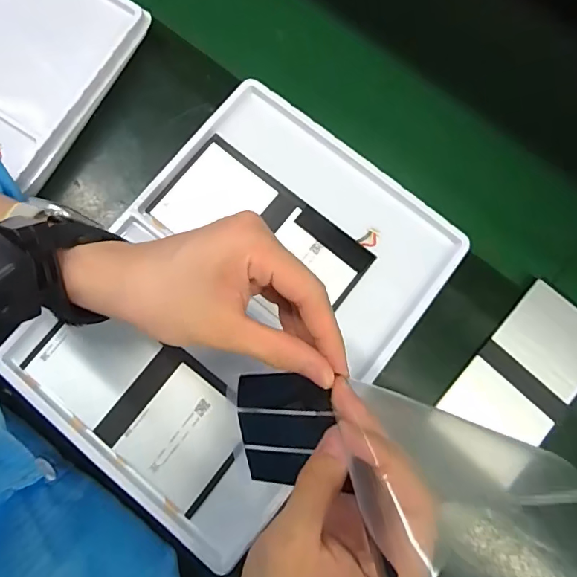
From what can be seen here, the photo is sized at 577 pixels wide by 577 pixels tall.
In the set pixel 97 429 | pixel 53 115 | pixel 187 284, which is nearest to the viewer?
pixel 187 284

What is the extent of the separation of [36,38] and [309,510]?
465mm

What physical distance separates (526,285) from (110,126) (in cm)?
42.8

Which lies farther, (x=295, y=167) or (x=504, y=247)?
(x=504, y=247)

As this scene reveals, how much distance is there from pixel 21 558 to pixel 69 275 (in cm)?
15.9

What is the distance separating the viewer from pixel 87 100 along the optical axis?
15.70 inches

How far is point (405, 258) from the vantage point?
0.388 meters

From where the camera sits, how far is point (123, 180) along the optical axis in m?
0.424

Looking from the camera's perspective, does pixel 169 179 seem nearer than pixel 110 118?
Yes

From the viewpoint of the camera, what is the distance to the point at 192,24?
0.467 m

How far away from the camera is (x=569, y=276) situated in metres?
0.455

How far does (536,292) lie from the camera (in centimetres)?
44.1

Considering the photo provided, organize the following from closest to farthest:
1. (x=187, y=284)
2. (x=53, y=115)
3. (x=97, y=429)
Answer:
(x=187, y=284) < (x=97, y=429) < (x=53, y=115)

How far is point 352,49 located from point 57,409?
0.443 metres

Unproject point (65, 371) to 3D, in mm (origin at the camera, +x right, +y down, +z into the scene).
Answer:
(-177, 65, 353)

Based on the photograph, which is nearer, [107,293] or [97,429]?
[107,293]

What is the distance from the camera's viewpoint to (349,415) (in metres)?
0.232

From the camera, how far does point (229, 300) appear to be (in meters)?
0.229

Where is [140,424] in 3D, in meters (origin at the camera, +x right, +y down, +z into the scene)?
(-0.115, 0.104, 0.353)

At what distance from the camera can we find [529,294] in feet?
1.448

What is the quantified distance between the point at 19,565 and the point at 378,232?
327mm

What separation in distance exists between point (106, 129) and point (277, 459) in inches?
13.91

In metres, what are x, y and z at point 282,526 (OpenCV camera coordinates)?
(-0.004, 0.110, 0.225)
